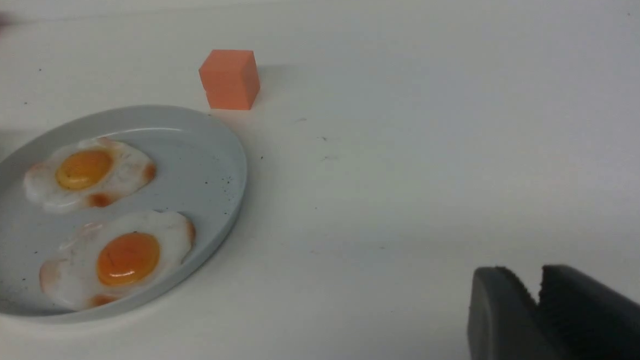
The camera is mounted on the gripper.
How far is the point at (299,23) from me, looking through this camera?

Approximately 511 millimetres.

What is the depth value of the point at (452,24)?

Approximately 480 millimetres.

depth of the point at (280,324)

Approximately 263 millimetres.

